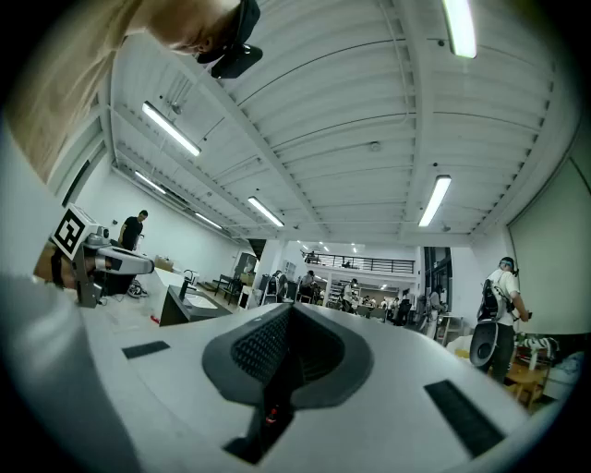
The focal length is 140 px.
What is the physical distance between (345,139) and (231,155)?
184.8 cm

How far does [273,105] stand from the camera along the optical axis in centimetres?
122.6

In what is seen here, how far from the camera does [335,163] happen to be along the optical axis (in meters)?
1.80

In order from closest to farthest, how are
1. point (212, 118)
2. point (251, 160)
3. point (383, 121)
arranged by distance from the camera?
1. point (383, 121)
2. point (212, 118)
3. point (251, 160)

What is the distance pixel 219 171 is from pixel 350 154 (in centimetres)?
253.3

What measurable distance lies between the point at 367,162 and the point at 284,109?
120.0cm

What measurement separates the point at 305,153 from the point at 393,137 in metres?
1.12

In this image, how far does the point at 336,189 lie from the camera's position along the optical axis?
2291 millimetres

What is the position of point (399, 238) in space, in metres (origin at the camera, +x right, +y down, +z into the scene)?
(2.507, 0.122, 2.948)

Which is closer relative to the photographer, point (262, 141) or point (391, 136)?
point (391, 136)

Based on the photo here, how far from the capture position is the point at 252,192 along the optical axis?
3072 millimetres

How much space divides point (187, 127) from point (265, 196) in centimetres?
201.9

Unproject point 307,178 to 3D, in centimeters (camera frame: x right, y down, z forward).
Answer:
(18.9, -91.7, 224.3)

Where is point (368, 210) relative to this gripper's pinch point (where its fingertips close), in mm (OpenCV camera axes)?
(1428, -512, 2421)

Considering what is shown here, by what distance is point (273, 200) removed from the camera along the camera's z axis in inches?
124.41

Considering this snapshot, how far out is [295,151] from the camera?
1.78 m

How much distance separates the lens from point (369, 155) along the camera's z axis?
150.4cm

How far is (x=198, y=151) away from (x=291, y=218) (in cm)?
263.5

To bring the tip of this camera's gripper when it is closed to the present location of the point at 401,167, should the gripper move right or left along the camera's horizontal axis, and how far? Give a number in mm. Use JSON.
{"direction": "right", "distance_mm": 1378}

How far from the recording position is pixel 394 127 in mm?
1074

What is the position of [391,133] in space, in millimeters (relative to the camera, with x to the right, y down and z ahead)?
(1024, -1078, 1145)

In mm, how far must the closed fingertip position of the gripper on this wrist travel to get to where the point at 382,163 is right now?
2053

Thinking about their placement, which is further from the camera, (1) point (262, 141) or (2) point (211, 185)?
(2) point (211, 185)

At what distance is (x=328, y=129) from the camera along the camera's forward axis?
1.36 metres

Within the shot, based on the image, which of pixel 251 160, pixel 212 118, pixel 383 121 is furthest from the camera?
pixel 251 160

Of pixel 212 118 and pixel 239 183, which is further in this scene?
pixel 239 183
